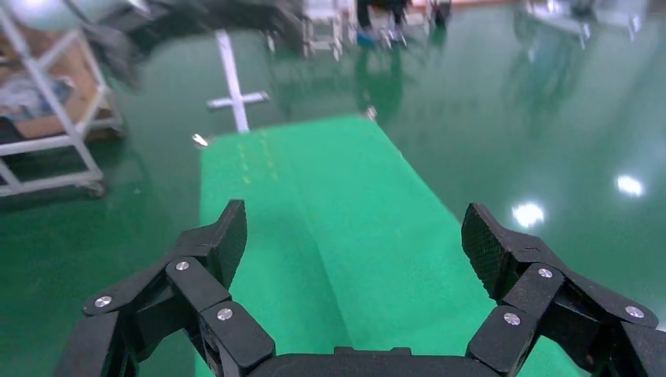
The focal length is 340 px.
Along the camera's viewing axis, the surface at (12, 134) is 1.45 meters out.
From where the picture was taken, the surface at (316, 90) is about 2.70 meters away.
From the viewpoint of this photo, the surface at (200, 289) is 0.09 meters away.
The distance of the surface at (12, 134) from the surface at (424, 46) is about 3.04 meters.
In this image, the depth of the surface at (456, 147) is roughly 2.01 meters.
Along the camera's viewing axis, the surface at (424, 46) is 3.20 meters out.
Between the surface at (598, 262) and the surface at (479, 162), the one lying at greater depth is the surface at (479, 162).
